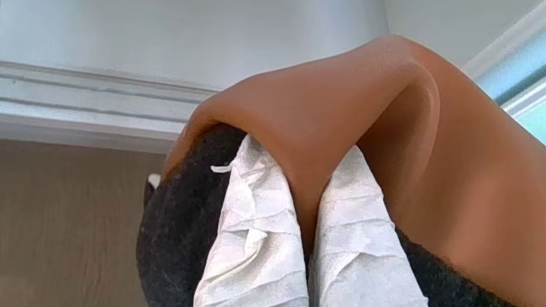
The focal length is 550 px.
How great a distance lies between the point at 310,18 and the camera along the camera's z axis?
1095mm

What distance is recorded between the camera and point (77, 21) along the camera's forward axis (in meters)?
0.893

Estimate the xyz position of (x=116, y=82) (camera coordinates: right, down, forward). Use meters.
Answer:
(-0.254, -0.116, 0.887)

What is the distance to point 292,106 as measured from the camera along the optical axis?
0.399 feet

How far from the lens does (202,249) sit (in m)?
0.129

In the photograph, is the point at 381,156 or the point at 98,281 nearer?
the point at 381,156

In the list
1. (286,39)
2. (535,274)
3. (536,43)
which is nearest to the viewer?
(535,274)

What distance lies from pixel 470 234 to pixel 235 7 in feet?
3.122

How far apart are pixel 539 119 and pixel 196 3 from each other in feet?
2.023

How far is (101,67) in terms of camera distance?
88.3 cm

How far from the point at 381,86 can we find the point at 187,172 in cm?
4.9

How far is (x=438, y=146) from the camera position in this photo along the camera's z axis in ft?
0.436

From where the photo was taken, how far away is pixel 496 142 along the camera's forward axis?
0.137m

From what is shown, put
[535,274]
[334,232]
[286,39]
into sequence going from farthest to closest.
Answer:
[286,39], [535,274], [334,232]

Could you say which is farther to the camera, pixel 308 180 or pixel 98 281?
pixel 98 281

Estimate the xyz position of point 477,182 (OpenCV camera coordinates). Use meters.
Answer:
(0.049, 0.007, 0.135)

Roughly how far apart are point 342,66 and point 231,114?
3.1 centimetres

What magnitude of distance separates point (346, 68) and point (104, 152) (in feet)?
2.732

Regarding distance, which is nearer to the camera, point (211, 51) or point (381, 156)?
point (381, 156)

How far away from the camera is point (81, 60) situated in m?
0.873

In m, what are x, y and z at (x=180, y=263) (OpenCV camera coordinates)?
(-0.022, 0.026, 0.130)

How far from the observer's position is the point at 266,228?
3.83 inches

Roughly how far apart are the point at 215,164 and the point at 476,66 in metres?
0.792
